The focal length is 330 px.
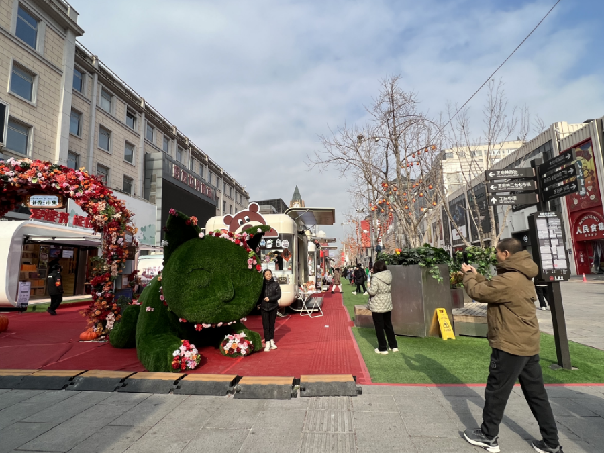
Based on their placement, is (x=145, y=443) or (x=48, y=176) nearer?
(x=145, y=443)

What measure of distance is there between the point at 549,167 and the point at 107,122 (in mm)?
22693

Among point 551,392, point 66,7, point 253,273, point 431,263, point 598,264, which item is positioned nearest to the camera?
point 551,392

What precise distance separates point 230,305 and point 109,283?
4.29 metres

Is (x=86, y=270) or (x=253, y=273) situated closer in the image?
(x=253, y=273)

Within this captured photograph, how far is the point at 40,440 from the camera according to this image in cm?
297

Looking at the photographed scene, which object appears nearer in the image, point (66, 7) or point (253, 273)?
point (253, 273)

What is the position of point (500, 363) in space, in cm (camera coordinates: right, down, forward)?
(163, 113, 273)

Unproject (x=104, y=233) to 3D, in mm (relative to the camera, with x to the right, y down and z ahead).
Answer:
(-4644, 159, 7808)

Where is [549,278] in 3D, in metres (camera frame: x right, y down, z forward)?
(3.67, 0.78, 4.92)

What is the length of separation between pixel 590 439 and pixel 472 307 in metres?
6.12

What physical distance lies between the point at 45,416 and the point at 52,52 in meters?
19.2

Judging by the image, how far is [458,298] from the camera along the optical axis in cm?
939

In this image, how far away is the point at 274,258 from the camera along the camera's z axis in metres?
10.1

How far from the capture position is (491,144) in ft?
38.3

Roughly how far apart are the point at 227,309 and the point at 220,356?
1567 mm

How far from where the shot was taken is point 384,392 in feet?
13.2

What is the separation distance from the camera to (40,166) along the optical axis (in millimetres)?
7425

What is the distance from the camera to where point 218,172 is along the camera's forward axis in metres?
39.0

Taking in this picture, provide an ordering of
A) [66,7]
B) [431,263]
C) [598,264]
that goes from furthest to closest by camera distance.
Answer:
[598,264] → [66,7] → [431,263]

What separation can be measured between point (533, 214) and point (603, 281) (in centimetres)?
2200

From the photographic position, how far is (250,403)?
378cm

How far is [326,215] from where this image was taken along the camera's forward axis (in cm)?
1334
